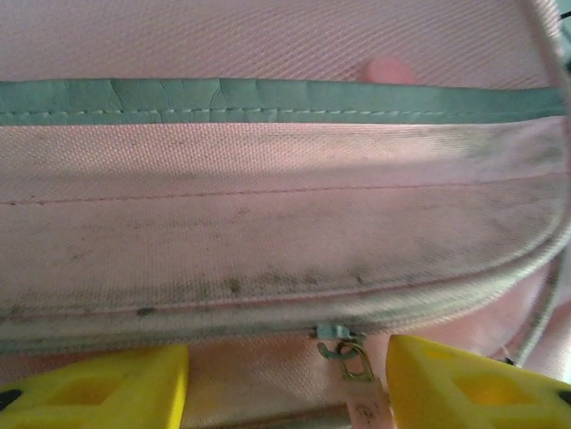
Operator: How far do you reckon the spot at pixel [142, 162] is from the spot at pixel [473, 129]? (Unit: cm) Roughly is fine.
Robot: Roughly 9 cm.
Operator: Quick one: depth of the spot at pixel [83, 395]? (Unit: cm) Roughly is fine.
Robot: Looks like 7 cm.
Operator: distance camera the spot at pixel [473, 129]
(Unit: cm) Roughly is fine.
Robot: It's about 11 cm away.
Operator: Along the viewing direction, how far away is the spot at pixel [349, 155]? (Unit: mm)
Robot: Looks like 100 mm.
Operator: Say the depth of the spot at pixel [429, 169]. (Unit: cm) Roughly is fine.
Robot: Maybe 11 cm.
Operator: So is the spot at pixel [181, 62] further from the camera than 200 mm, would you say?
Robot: no
